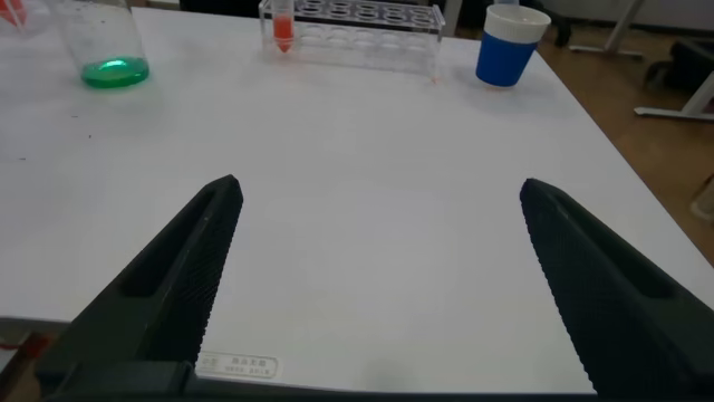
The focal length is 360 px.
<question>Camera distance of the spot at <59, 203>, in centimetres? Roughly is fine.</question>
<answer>Around 29 cm.</answer>
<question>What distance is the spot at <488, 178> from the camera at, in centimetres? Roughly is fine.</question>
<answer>Somewhere near 36 cm.</answer>
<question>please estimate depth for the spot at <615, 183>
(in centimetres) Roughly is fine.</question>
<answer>37 cm or so.</answer>
